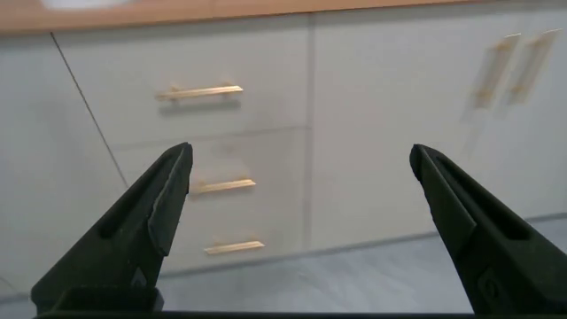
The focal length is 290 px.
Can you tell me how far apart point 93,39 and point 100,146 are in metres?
0.21

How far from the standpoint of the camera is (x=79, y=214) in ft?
2.20

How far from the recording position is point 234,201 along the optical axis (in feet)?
2.33

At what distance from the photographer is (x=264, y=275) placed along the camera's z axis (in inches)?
36.50

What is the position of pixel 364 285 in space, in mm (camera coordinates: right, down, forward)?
(253, 386, 886)

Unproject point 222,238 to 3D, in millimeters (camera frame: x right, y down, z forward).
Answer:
(-163, 215, 793)

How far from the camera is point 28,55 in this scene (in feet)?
1.46

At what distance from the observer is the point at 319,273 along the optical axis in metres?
0.92

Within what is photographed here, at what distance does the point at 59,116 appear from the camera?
1.691 ft

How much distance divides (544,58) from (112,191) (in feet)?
3.17

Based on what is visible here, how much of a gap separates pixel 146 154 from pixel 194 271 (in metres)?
0.53

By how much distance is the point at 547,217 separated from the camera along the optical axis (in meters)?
1.03

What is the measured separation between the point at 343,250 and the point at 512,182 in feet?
1.81

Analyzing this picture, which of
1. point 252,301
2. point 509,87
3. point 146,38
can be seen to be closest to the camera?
point 146,38

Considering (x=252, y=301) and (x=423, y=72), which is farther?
(x=252, y=301)

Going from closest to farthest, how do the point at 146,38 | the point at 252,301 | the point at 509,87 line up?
the point at 146,38 < the point at 509,87 < the point at 252,301

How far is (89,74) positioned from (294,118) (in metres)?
0.37

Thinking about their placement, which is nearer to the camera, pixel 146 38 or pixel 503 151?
pixel 146 38

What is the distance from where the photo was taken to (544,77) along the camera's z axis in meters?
0.63

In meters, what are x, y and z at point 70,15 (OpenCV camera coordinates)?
(-0.324, -0.223, 0.438)

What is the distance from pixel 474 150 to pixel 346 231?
0.41 meters

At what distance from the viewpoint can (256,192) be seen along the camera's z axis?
0.70 metres

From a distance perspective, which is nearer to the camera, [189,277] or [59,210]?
[59,210]
